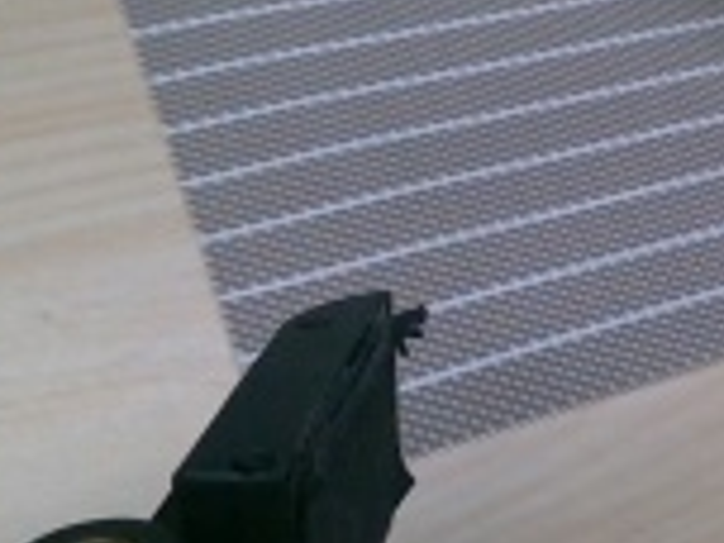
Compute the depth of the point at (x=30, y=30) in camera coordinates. approx. 216 millimetres
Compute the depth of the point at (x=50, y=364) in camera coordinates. approx. 177 millimetres
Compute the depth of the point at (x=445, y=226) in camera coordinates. approx. 191 millimetres
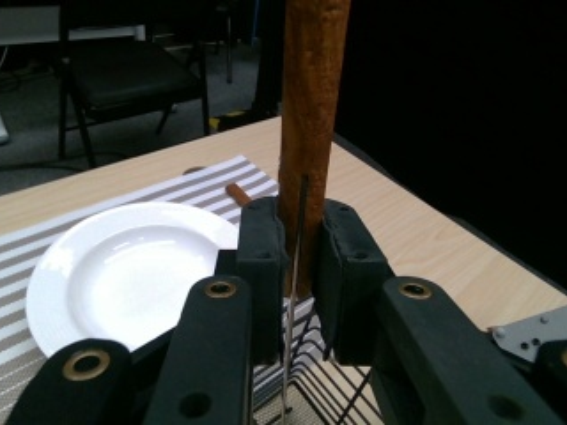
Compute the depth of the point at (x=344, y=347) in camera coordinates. approx. 83 millimetres
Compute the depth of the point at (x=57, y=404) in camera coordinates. approx. 49 millimetres
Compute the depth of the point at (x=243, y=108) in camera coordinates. approx. 1938 millimetres
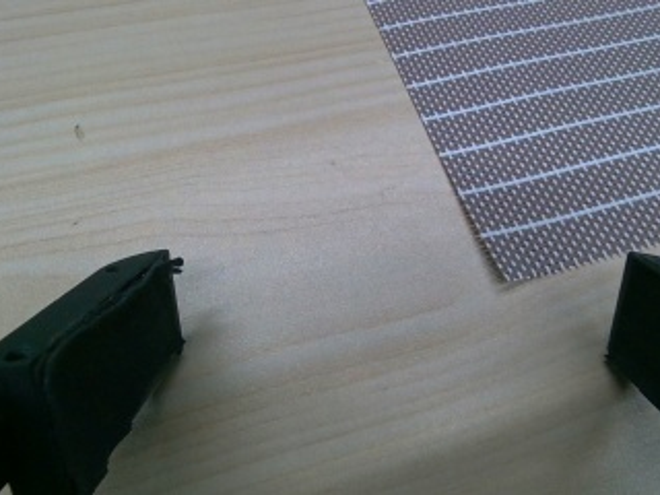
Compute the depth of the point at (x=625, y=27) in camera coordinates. approx. 134 millimetres
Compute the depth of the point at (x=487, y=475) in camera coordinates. approx. 82 millimetres
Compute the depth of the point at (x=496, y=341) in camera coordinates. approx. 93 millimetres
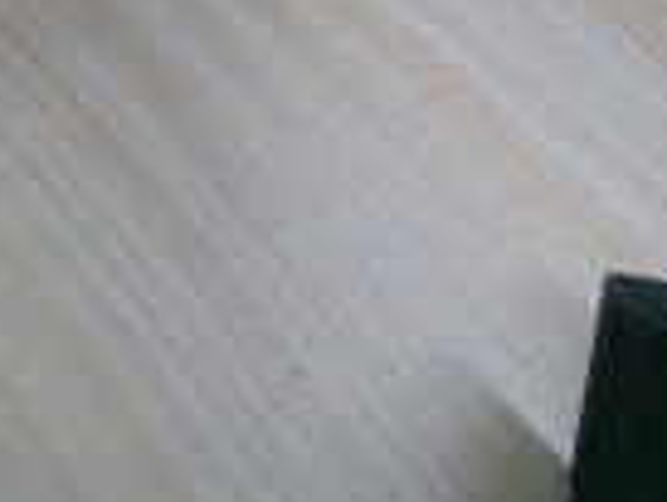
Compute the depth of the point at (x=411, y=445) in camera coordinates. approx. 133 millimetres
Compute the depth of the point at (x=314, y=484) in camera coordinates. approx. 128 millimetres
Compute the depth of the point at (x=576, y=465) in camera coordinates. approx. 105 millimetres
